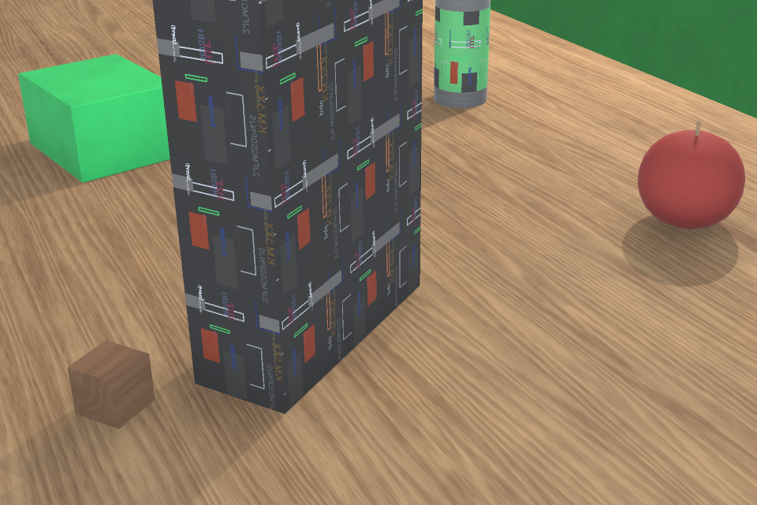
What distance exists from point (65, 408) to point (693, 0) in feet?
3.48

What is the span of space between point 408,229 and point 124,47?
2.078 ft

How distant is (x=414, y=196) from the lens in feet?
2.04

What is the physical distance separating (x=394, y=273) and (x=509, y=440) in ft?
0.47

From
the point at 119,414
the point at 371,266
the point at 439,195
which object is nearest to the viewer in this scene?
the point at 119,414

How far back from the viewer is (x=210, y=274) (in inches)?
20.53

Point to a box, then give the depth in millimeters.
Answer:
(96, 116), 795 millimeters

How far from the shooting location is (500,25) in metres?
1.21

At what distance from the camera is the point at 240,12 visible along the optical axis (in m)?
0.45

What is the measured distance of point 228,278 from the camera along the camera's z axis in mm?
517

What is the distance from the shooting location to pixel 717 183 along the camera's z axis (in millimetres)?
686

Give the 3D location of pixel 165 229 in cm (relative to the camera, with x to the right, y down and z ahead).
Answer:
(-15.1, -1.6, 73.5)

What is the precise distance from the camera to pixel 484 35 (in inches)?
36.68

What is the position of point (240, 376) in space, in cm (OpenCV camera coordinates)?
(-7.2, 6.5, 54.2)

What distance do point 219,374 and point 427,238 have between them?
0.22 meters

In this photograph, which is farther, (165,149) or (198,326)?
(165,149)

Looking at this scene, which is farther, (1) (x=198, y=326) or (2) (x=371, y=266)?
(2) (x=371, y=266)

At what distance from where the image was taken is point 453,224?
2.417ft
